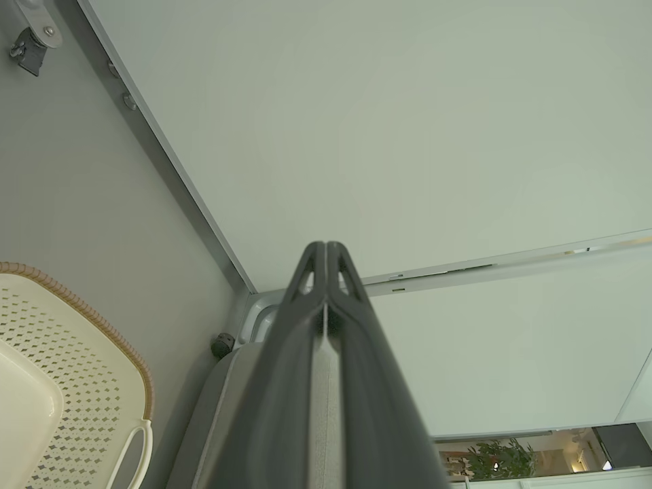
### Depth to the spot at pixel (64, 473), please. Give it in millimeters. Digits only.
400

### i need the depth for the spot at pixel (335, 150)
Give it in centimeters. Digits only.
69.2

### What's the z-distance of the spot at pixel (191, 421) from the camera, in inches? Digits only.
26.3

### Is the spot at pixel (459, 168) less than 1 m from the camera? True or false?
True

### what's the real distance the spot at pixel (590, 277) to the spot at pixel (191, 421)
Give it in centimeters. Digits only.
101.5

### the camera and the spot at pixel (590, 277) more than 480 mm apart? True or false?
True

